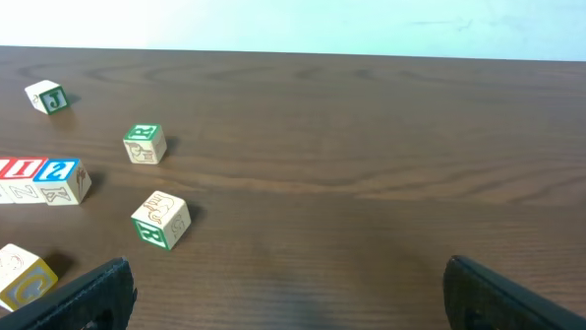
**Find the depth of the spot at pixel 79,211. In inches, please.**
approximately 10.9 in

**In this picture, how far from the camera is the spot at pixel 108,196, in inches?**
approximately 11.4 in

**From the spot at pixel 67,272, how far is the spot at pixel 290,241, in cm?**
approximately 17.0 cm

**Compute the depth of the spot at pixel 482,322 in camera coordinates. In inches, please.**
approximately 3.1 in

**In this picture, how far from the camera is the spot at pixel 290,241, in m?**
approximately 0.260 m

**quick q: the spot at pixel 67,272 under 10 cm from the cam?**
no

